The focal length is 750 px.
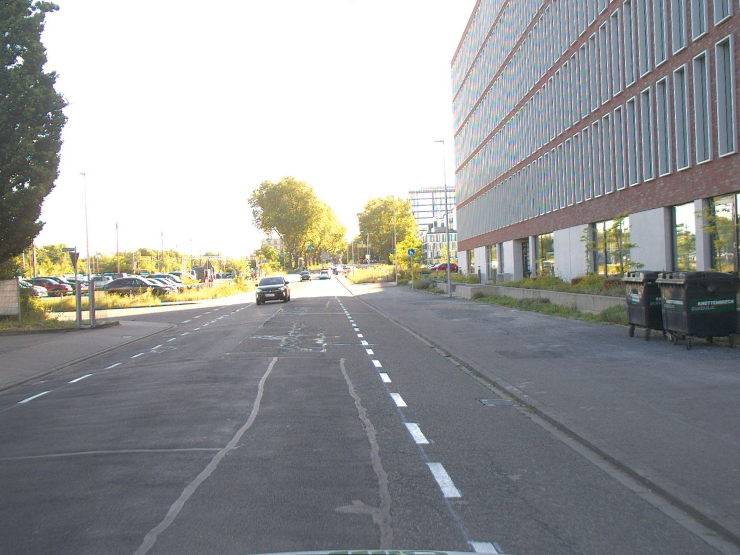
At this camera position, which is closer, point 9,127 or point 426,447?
point 426,447

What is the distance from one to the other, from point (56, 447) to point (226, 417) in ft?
5.44

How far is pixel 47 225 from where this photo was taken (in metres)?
26.7

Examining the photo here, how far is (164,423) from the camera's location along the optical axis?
25.0 ft

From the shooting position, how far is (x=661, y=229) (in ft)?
81.9

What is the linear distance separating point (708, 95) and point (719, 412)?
16.0 metres

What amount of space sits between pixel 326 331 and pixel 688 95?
12.7 meters

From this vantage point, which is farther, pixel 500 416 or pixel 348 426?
pixel 500 416

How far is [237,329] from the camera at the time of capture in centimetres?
2181

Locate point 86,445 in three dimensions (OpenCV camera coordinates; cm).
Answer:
(-261, 148, 683)

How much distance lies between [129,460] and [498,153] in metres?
48.4

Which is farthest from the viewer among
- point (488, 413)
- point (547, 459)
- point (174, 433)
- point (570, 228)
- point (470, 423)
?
point (570, 228)

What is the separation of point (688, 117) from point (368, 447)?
1951cm

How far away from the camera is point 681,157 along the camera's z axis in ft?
75.9

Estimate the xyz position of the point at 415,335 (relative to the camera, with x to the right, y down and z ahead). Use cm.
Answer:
(111, 134, 1837)

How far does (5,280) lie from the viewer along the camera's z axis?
3138 centimetres

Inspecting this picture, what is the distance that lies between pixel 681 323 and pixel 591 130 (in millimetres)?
19327

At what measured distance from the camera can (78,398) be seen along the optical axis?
32.0ft

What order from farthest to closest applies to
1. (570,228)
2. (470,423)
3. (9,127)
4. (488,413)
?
(570,228), (9,127), (488,413), (470,423)

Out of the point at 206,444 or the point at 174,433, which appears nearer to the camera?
the point at 206,444

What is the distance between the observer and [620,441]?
686 centimetres

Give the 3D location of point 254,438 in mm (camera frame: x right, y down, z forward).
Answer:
(-1066, 1411, 6834)

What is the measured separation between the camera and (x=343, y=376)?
10795 mm
